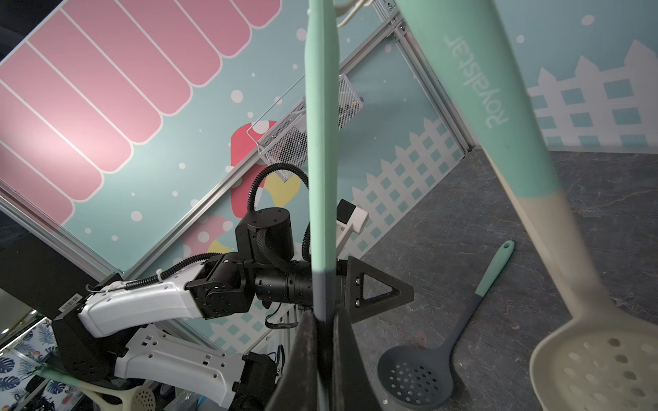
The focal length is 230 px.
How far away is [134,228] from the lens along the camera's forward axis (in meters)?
0.637

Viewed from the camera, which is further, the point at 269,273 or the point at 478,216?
the point at 478,216

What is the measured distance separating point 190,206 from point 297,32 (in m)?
0.533

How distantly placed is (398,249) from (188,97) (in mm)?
665

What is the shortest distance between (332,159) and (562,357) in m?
0.215

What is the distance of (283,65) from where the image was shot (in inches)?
24.61

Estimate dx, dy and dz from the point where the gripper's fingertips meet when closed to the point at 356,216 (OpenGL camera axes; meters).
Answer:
(0.047, 0.027, -0.235)

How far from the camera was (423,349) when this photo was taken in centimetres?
38.4

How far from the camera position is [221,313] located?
316mm

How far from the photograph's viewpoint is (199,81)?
598 millimetres

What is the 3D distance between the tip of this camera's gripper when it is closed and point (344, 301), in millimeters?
170

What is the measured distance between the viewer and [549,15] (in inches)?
14.91

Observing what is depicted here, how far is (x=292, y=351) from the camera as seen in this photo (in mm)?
73

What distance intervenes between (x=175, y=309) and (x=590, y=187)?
676 mm

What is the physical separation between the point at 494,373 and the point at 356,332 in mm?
264

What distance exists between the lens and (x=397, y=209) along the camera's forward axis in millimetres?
762

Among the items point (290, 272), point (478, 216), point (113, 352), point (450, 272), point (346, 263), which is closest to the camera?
point (346, 263)

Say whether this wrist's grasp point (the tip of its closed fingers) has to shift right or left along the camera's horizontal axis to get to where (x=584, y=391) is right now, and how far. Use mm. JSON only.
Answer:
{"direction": "right", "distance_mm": 175}

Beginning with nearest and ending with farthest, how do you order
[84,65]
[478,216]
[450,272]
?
[450,272], [478,216], [84,65]

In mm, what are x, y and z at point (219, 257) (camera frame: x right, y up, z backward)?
(-166, -86, -365)

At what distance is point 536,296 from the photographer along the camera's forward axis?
330mm

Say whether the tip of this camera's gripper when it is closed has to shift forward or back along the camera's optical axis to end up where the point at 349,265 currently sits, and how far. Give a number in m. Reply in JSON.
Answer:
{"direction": "forward", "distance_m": 0.166}

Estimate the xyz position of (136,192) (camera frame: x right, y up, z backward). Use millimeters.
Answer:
(-507, 17, -621)

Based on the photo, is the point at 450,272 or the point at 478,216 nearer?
the point at 450,272

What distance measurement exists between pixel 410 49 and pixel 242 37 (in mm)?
459

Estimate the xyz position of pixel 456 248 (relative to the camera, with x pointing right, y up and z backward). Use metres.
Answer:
(0.279, -0.097, -0.483)
